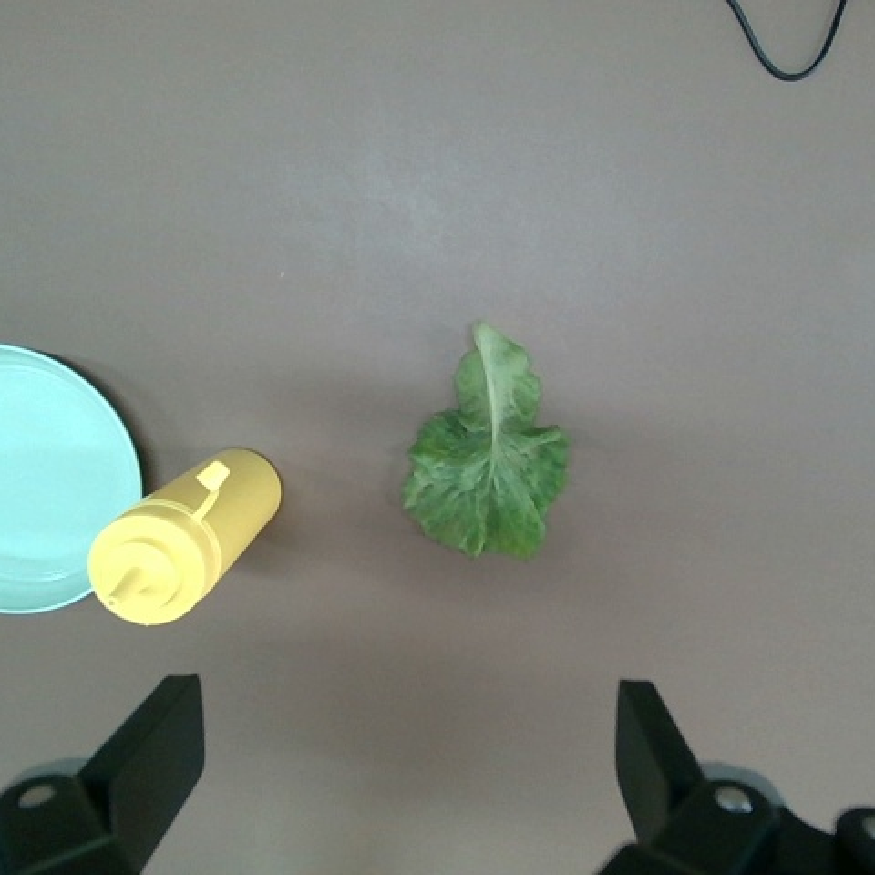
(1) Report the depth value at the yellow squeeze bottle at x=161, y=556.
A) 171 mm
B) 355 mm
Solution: B
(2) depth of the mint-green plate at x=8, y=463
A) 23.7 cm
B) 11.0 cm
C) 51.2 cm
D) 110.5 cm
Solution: C
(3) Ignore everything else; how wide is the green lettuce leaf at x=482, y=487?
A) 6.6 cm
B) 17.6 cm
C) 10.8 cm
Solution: C
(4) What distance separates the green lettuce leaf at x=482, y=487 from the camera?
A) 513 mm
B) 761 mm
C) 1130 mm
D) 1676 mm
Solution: A
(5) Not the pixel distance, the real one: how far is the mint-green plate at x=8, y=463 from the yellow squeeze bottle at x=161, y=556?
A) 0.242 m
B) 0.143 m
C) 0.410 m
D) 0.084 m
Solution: A
